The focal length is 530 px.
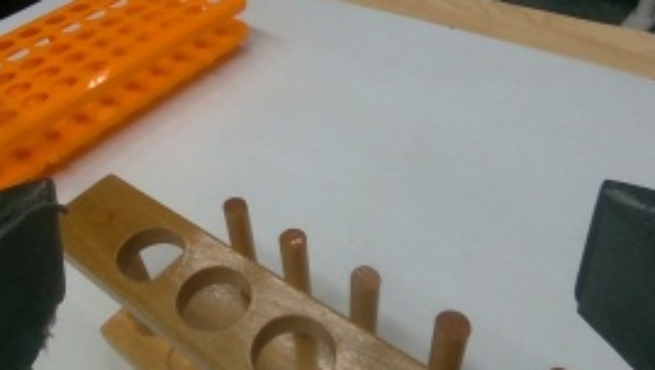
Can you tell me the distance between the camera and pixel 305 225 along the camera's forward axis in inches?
11.40

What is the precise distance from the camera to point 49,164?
333mm

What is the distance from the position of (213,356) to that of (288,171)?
18.6 centimetres

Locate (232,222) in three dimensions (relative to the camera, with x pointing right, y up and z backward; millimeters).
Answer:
(-37, -15, -203)

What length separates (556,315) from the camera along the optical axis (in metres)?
0.25

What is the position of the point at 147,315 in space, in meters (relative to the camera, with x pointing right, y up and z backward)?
(-0.054, -0.039, -0.154)

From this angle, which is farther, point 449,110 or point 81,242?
point 449,110

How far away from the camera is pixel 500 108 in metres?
0.35

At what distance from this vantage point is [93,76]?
323 millimetres

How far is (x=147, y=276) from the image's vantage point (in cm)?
18.1

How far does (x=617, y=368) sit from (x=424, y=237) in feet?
0.32

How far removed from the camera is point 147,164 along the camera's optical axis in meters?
0.33

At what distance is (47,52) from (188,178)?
0.481ft

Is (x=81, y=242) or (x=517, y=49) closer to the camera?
(x=81, y=242)

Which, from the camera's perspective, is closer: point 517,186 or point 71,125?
point 517,186

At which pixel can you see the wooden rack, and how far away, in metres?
[237,305], 0.163 metres

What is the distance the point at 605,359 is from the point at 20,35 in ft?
1.36

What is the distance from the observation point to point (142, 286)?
16.0cm
